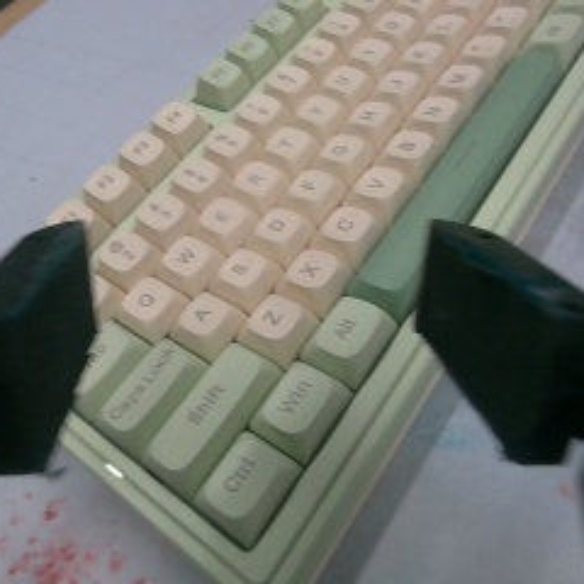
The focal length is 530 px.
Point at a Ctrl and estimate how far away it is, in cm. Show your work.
Pixel: (249, 485)
Opposite edges: (220, 527), (273, 448)
Span in pixels = √((273 − 220)² + (527 − 448)²) = 95 px
Physical span ≈ 2.2 cm
Depth = focal length × physical span / span in pixels = 530 × 2.2 / 95 = 12.3 cm
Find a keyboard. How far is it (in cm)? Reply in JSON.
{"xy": [380, 115], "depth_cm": 18.3}
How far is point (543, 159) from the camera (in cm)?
16.6
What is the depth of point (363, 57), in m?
0.203
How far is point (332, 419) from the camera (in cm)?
13.2
